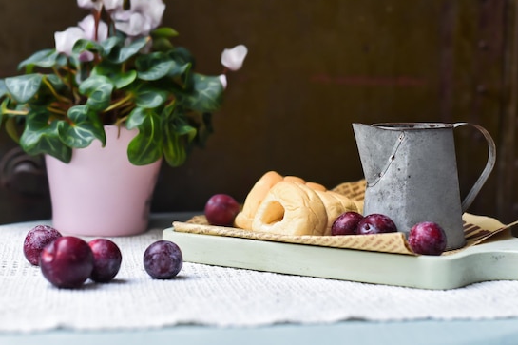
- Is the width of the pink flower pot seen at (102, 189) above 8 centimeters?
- yes
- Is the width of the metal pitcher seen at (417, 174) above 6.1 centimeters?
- yes
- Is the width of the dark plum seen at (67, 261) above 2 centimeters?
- yes
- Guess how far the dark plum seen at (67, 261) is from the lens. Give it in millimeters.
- about 968 millimeters
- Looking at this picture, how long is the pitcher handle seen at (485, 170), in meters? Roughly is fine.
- about 0.09 meters
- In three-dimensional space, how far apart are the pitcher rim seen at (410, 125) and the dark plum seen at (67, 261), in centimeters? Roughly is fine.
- about 37 centimeters
